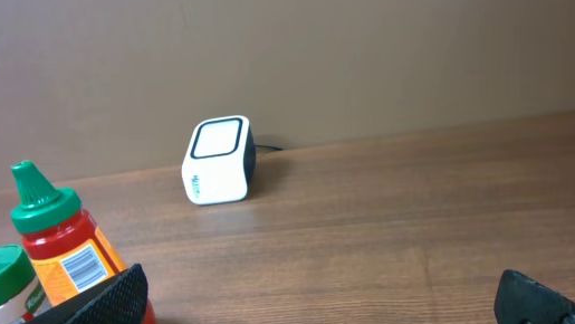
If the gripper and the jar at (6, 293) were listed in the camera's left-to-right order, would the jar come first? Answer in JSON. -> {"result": "yes"}
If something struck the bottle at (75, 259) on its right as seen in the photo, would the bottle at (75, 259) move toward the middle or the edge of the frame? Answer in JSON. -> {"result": "the edge"}
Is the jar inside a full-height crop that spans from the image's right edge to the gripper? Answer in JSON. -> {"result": "no"}
